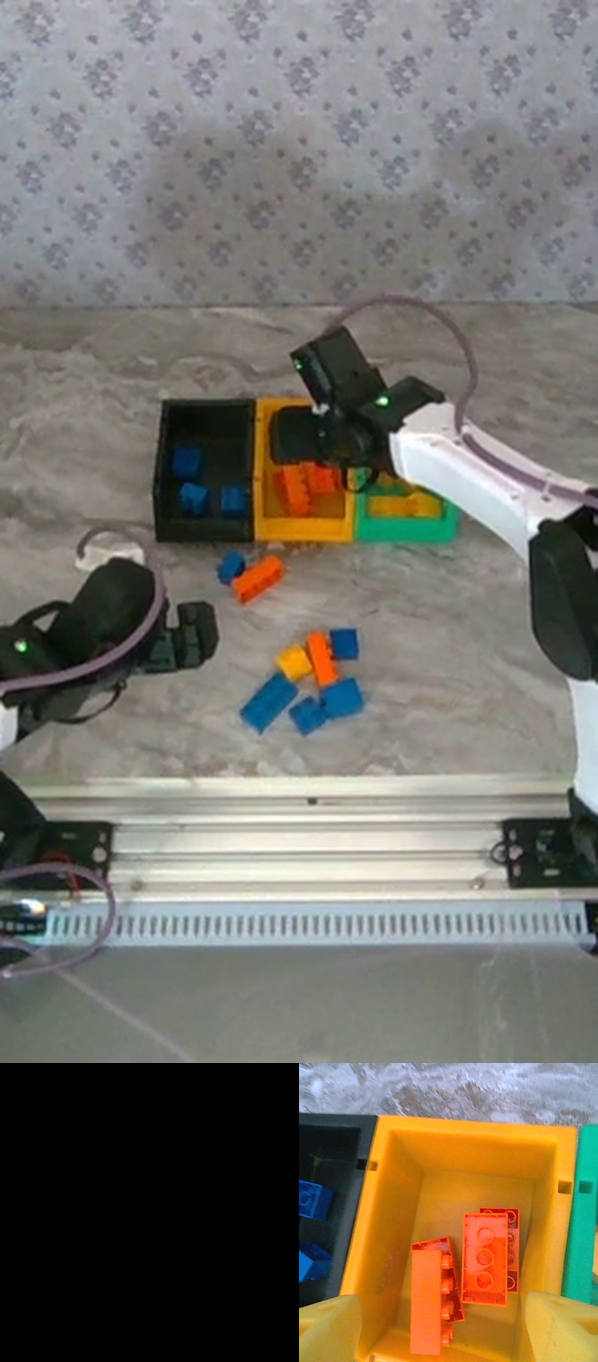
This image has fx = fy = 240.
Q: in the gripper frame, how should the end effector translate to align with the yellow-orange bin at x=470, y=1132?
right by 0.7 inches, up by 2.1 inches
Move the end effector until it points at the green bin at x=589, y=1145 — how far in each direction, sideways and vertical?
right by 3.1 inches, up by 2.0 inches
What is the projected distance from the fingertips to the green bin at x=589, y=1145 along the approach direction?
around 2.4 inches
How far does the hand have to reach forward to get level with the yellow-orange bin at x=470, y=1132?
around 3.2 inches
